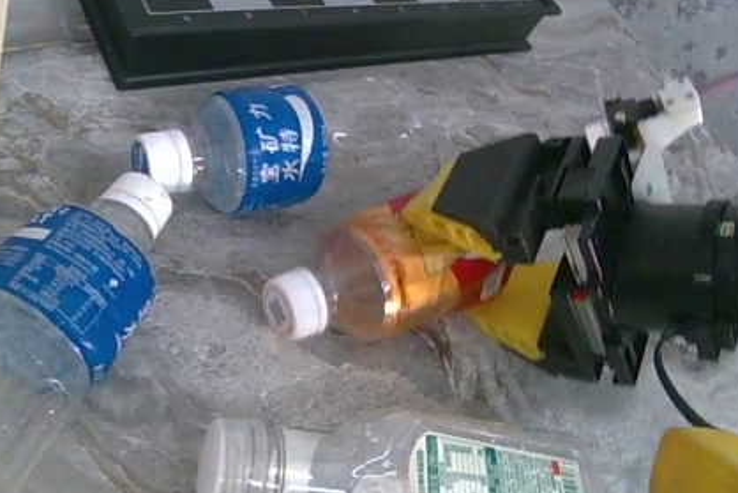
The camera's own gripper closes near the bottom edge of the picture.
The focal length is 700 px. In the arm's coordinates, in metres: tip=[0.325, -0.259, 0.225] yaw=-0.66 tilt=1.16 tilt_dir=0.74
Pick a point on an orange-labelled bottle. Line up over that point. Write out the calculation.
Orange-labelled bottle: at (375, 276)
Going straight down, the gripper lands: below the picture
Gap right in the picture ≈ 0.094 m
Gap up in the picture ≈ 0.144 m
Picture right, in the arm's axes = (cos(yaw), sin(yaw)) = (cos(-0.66), sin(-0.66)) = (0.790, -0.613)
Picture up, in the arm's axes = (-sin(yaw), cos(yaw)) = (0.613, 0.790)
Move = gap right × picture right + gap up × picture up = 0.094 × (0.790, -0.613) + 0.144 × (0.613, 0.790) = (0.163, 0.056) m
New position = tip + move = (0.325, -0.259) + (0.163, 0.056) = (0.488, -0.203) m
Distance to move = √(0.163² + 0.056²) = 0.172 m
Lined up before the move (within 0.02 m)? 0.172 ≥ 0.02, so no
